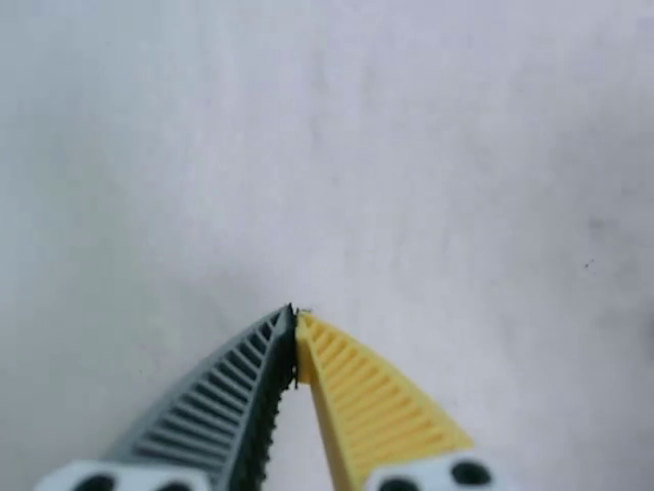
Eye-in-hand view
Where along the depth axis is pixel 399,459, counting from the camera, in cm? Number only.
8.1
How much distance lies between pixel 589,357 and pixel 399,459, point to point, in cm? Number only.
9.5
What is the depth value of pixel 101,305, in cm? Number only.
16.7
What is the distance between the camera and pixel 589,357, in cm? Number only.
14.6
